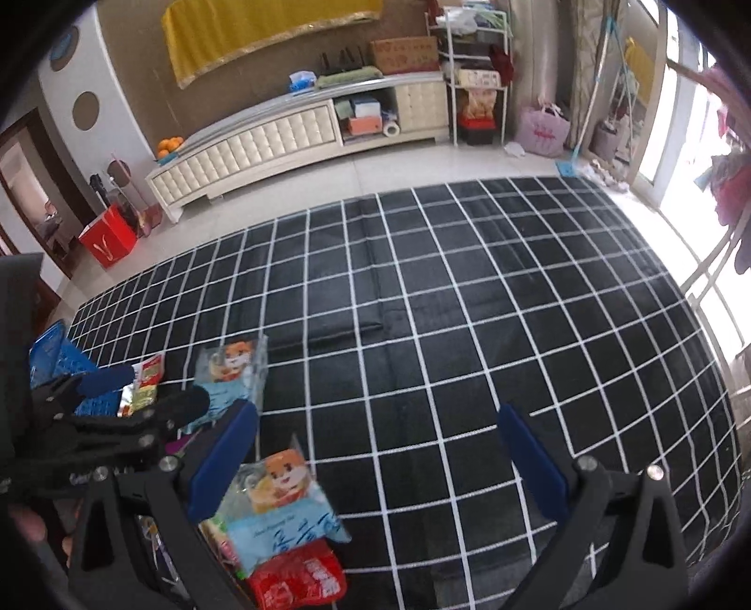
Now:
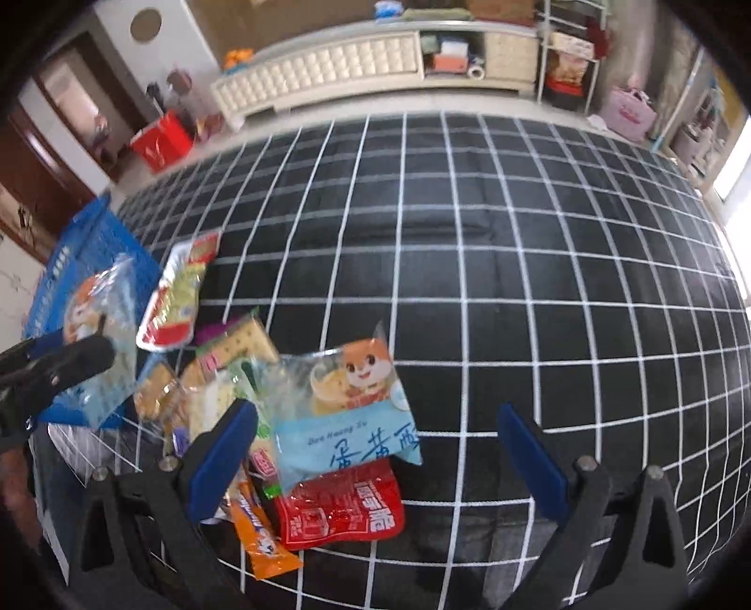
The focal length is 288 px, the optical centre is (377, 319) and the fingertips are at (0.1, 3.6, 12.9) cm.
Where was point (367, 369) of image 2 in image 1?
[286, 475]
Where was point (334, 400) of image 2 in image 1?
[266, 501]
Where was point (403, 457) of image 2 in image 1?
[331, 538]
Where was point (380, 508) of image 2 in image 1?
[327, 578]
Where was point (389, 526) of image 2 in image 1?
[336, 591]
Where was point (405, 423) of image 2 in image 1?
[325, 513]
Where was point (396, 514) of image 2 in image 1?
[340, 581]
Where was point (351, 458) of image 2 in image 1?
[288, 544]
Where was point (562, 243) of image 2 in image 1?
[459, 316]
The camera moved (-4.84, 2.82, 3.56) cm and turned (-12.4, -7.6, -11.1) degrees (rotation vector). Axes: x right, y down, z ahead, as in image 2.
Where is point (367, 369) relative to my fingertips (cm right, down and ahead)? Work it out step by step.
In image 1: (286, 475)
Lens distortion: too large to triangulate
Estimated depth ~ 16.1 cm
Right of the camera = (x - centre x) * depth / focal length = (367 - 377) * 16.1 / 288 = -0.6 cm
Down from the camera = (y - centre y) * depth / focal length = (369 - 319) * 16.1 / 288 = 2.8 cm
From the fingertips = (right, down, depth) - fingertips = (-0.6, 2.8, 16.1) - (0.1, 3.6, 12.9) = (-0.7, -0.8, 3.2) cm
Between the fingers? no
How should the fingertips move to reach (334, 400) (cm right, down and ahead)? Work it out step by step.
In image 1: (266, 501)
Lens distortion: too large to triangulate
Estimated depth ~ 15.4 cm
Right of the camera ~ -2.4 cm
Down from the camera ~ 4.5 cm
From the fingertips = (right, down, depth) - fingertips = (-2.4, 4.5, 15.4) - (0.1, 3.6, 12.9) = (-2.5, 0.9, 2.5) cm
Between the fingers? no
